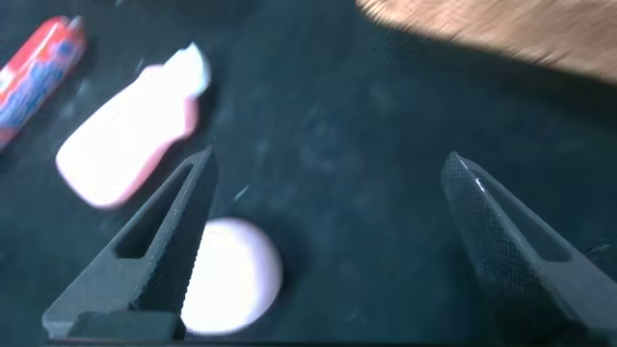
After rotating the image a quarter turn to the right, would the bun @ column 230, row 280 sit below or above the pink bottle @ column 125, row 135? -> below
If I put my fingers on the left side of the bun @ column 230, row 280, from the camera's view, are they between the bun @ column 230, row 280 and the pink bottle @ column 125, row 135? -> yes
